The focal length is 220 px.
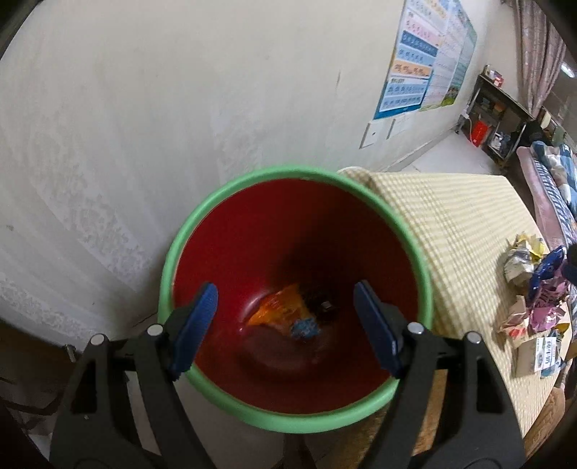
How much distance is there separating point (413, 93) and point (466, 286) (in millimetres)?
695

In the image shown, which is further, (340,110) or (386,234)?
(340,110)

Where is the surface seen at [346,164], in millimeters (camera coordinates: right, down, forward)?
(177, -187, 626)

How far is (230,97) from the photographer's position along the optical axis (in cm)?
26.3

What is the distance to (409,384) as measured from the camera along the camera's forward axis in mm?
45

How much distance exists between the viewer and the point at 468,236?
9.85 inches

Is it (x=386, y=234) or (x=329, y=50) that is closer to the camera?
(x=386, y=234)

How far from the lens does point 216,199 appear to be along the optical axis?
0.218 m

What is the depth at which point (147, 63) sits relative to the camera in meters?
0.155

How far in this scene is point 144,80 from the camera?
0.168m

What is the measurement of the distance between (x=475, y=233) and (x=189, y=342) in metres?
0.383

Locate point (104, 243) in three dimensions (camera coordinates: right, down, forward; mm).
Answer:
(-293, 26, 268)

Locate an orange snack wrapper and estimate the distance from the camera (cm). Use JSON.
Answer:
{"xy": [280, 308], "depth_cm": 31.6}

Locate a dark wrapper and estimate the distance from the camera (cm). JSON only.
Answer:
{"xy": [323, 303], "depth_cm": 32.0}

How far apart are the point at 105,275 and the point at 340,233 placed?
0.412 metres

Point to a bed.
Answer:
(553, 189)

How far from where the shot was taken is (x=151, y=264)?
37.5cm

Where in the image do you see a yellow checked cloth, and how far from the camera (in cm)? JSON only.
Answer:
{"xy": [451, 224], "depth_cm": 26.0}

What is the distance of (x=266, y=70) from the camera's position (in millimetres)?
261

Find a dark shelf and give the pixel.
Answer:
(501, 112)

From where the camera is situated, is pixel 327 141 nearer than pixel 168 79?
No

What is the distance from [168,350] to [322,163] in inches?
20.89
